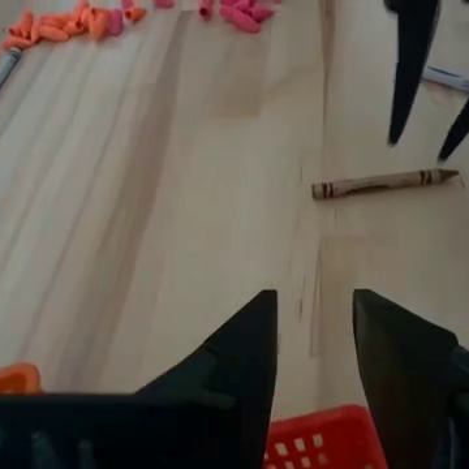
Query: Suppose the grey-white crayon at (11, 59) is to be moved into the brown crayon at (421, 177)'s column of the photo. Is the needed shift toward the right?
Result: yes
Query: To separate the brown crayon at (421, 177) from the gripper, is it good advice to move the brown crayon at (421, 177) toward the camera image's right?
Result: yes
